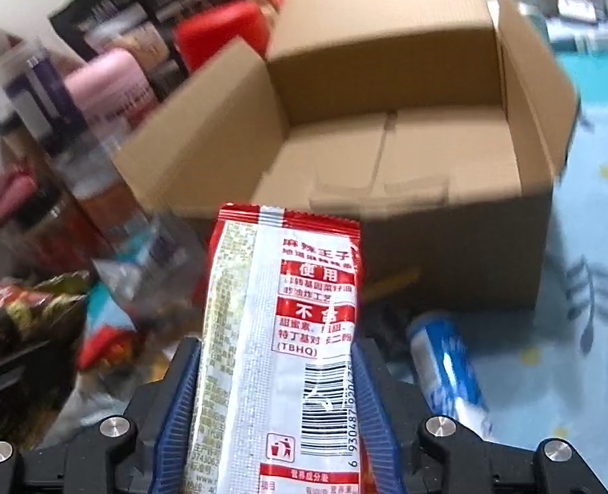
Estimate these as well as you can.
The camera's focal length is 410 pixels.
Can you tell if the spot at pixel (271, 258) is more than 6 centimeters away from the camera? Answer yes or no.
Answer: yes
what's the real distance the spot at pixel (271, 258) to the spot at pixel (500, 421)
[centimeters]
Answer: It's about 13.8 centimeters.
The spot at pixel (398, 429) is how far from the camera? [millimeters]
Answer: I'd estimate 76 millimeters.
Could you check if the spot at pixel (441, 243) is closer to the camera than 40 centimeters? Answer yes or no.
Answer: yes
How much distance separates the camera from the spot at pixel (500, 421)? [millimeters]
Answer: Roughly 169 millimeters.
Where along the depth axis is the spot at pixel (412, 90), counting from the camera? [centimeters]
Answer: Depth: 36.8 centimeters.
